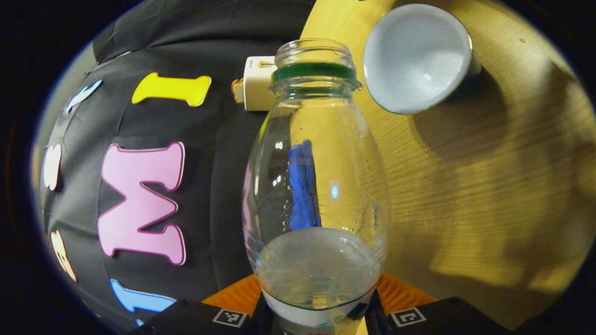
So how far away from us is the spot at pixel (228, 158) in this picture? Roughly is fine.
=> It's 52cm away.
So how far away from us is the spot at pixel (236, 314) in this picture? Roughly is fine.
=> It's 6cm away.
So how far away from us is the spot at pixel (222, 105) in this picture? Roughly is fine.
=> It's 55cm away.
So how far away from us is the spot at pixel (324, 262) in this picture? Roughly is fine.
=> It's 7cm away.
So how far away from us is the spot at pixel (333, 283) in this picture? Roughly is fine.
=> It's 7cm away.
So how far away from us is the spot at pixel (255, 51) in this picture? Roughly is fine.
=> It's 55cm away.
